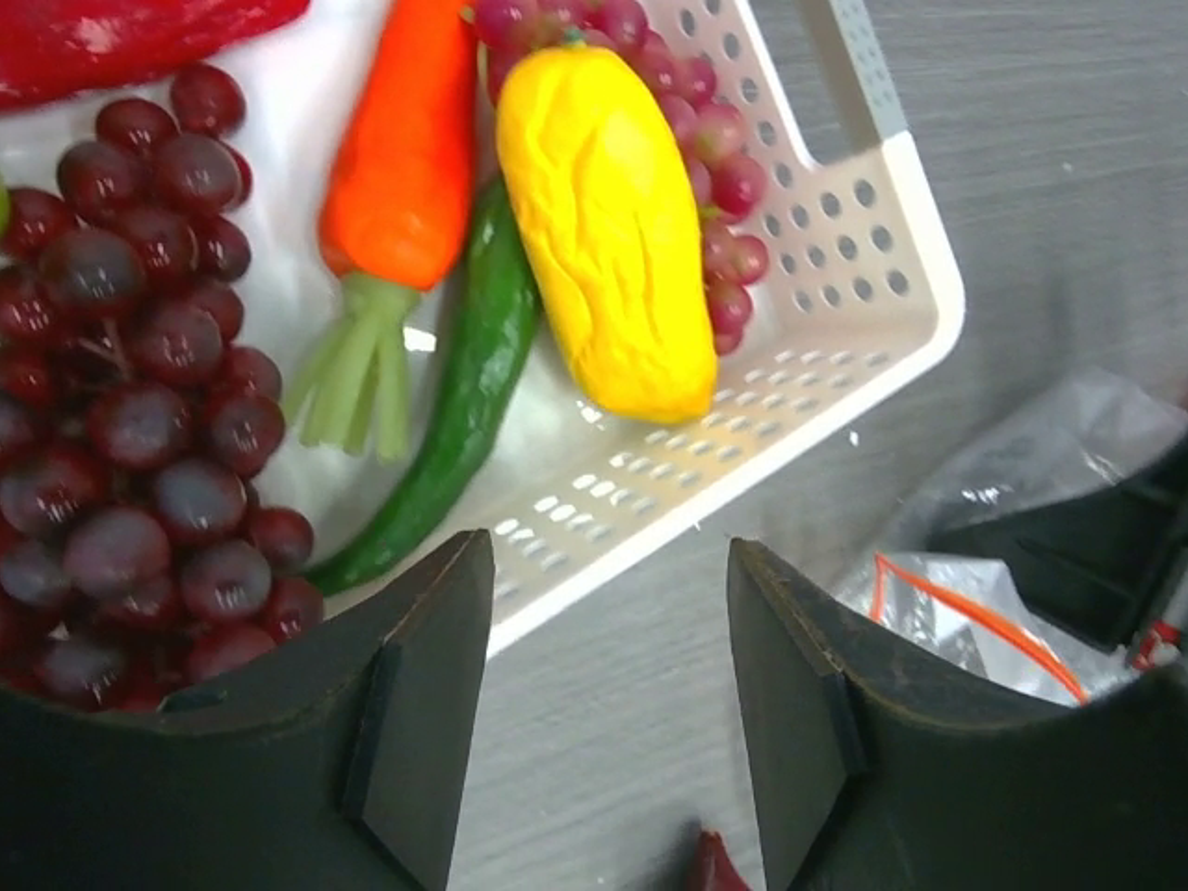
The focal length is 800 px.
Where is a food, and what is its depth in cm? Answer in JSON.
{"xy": [398, 195], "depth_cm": 22.2}
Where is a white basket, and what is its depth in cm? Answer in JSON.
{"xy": [594, 483], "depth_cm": 26.1}
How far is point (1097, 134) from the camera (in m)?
0.380
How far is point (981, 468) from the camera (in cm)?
36.6
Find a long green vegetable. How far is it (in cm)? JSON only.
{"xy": [496, 316], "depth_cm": 24.3}
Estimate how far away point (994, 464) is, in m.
0.369
